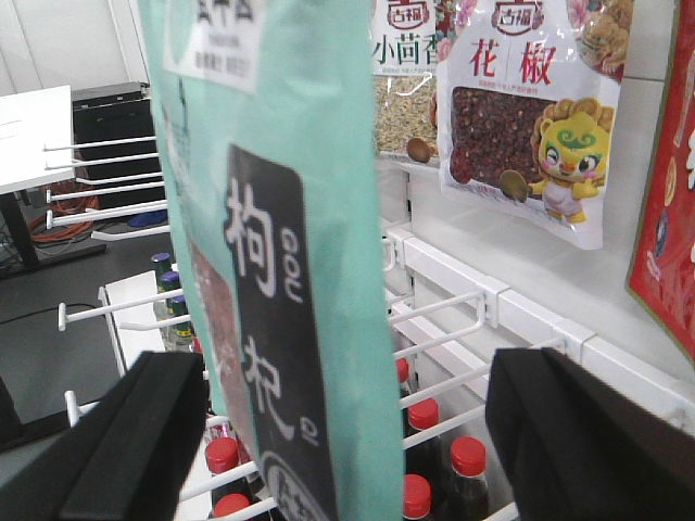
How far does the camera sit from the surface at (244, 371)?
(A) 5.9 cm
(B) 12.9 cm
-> B
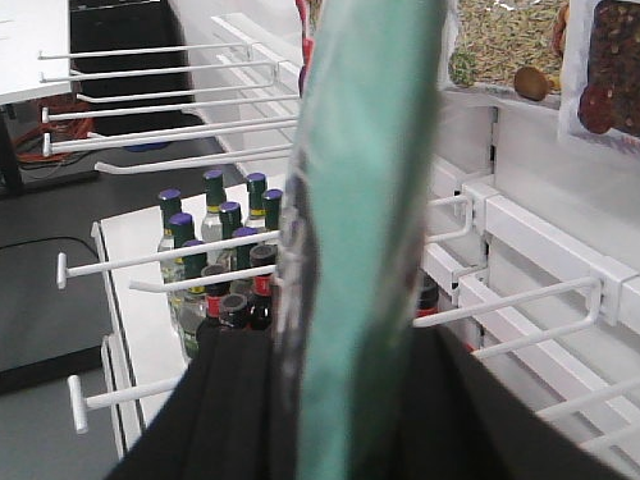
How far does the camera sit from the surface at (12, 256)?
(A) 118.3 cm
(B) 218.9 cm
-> B
